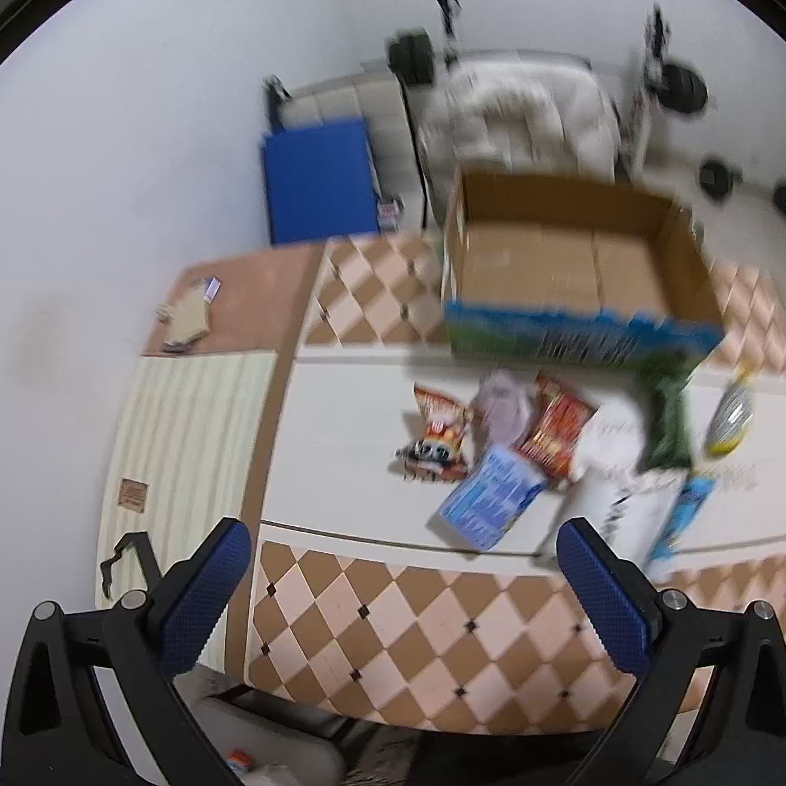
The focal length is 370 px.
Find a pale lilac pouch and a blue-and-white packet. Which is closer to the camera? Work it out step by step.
Pale lilac pouch: pixel (501, 406), depth ≈ 38.5 cm
Blue-and-white packet: pixel (488, 505), depth ≈ 34.3 cm
Depths: 34.3 < 38.5
Closer: blue-and-white packet
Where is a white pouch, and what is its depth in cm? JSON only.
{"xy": [622, 505], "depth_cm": 30.9}
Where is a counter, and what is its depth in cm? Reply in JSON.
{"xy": [401, 630], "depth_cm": 35.6}
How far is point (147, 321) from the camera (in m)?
0.573
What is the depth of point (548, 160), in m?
0.857
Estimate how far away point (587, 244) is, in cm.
47.6
